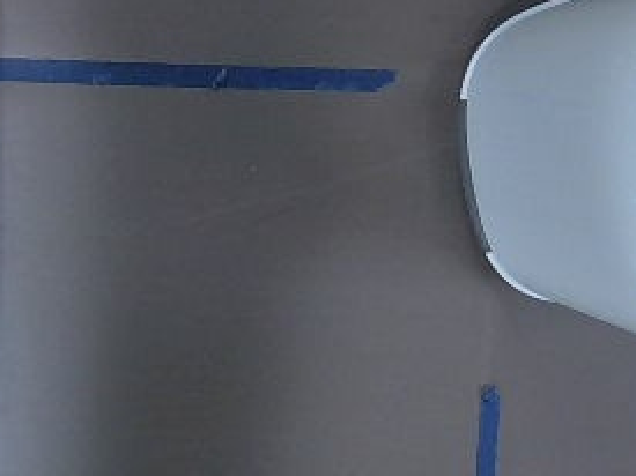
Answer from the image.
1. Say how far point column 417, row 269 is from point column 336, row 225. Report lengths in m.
0.044 meters
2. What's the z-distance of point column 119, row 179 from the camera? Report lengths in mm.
470 millimeters
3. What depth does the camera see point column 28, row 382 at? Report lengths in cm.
47.4 centimeters
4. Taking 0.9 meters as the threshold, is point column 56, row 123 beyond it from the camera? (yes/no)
no
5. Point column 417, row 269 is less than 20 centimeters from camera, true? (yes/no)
no
